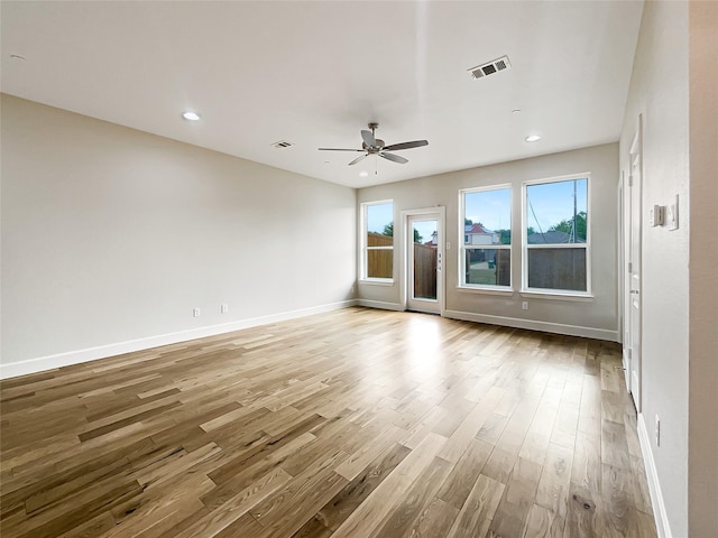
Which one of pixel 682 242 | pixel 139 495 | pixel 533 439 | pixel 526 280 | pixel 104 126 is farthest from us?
pixel 526 280

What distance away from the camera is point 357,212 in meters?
7.46

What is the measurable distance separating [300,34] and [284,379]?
9.82 ft

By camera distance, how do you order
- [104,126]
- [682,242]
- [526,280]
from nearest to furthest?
1. [682,242]
2. [104,126]
3. [526,280]

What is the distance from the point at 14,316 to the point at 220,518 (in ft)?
11.2

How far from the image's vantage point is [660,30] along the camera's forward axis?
1500 mm

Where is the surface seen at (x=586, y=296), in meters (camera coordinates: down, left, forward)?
(0.41, -3.37, 4.52)

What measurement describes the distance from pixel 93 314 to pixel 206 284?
1.38 metres

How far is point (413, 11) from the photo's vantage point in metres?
2.04

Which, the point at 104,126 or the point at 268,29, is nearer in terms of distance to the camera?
the point at 268,29

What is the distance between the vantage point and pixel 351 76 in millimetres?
2779

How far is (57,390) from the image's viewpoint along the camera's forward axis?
2844mm

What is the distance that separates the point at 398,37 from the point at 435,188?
4080mm

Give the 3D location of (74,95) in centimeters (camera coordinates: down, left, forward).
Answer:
(-177, 290, 310)

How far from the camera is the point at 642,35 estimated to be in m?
2.09

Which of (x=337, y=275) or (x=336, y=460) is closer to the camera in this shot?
(x=336, y=460)

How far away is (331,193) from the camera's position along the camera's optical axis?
22.4ft

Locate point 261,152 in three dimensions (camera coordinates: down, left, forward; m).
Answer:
(-1.86, 1.55, 4.86)

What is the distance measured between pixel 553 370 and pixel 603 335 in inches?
73.2

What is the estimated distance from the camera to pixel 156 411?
8.04 feet

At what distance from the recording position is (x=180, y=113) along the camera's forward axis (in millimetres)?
3510

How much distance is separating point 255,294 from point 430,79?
4.20m
